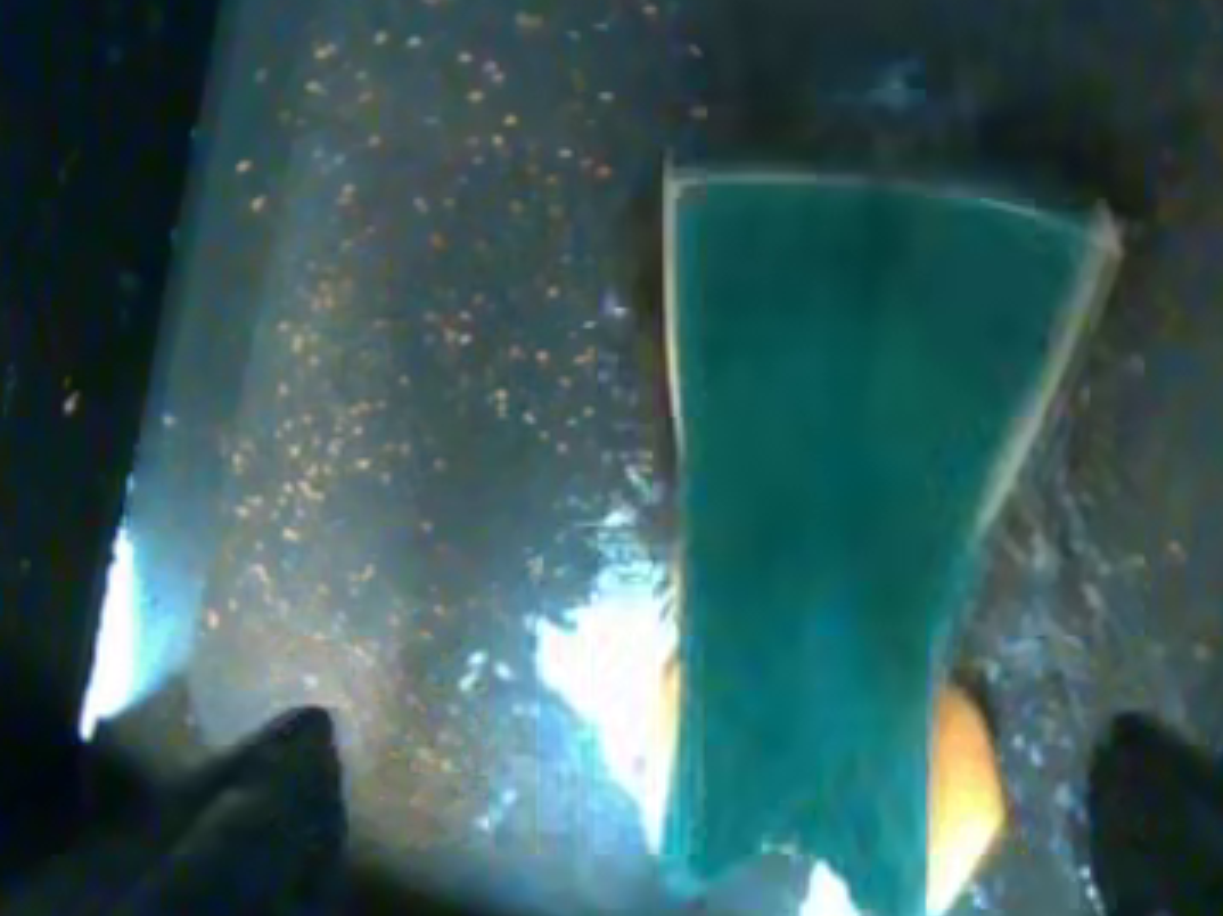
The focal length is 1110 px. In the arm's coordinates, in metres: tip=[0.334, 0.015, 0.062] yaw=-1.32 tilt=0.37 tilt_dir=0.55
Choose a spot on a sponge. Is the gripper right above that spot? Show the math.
Sponge: pixel (862, 476)
Spot straight below the gripper: (762, 559)
Gap right in the image ≈ 0.013 m
Gap up in the image ≈ 0.018 m
Image right, in the arm's axes = (cos(yaw), sin(yaw)) = (cos(-1.32), sin(-1.32)) = (0.248, -0.969)
Image up, in the arm's axes = (-sin(yaw), cos(yaw)) = (0.969, 0.248)
Move = gap right · image right + gap up · image up = 0.013 · (0.248, -0.969) + 0.018 · (0.969, 0.248) = (0.021, -0.008) m
Goal = tip + move = (0.334, 0.015) + (0.021, -0.008) = (0.355, 0.007) m
Length of the move = √(0.021² + (-0.008)²) = 0.022 m
Lined up (within 0.02 m)? 0.022 ≥ 0.02, so no
